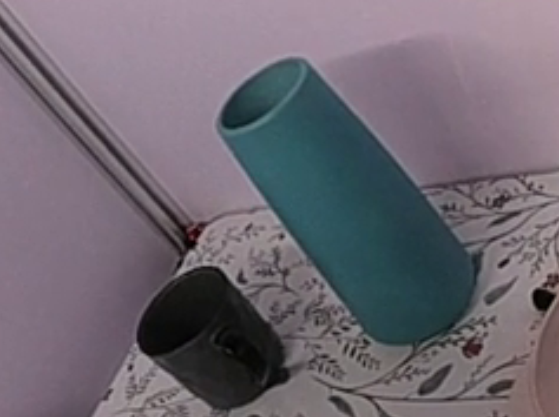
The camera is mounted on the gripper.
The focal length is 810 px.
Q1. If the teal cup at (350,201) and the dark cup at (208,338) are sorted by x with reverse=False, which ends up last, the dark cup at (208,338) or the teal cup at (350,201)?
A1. The teal cup.

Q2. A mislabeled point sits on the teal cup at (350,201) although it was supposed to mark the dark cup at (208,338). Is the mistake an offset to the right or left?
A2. Right.

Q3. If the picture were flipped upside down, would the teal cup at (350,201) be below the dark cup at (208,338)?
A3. Yes.

